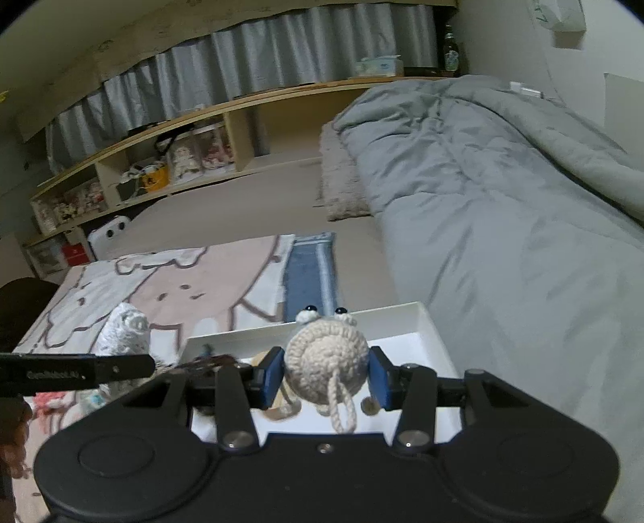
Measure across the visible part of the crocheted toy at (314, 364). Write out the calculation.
Physical span ≈ 3.6 cm
Endpoints: (284, 359), (366, 375)
Apparent span = √((366 - 284)² + (375 - 359)²) = 84 px
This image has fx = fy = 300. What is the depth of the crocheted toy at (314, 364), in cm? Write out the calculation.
Distance from the camera = focal length · physical span / apparent span = 300 · 3.6 / 84 = 12.9 cm
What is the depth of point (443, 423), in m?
0.250
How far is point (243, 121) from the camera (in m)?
1.109
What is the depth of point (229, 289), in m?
0.519
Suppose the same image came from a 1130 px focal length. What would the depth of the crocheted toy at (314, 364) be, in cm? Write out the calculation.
Distance from the camera = focal length · physical span / apparent span = 1130 · 3.6 / 84 = 48.4 cm
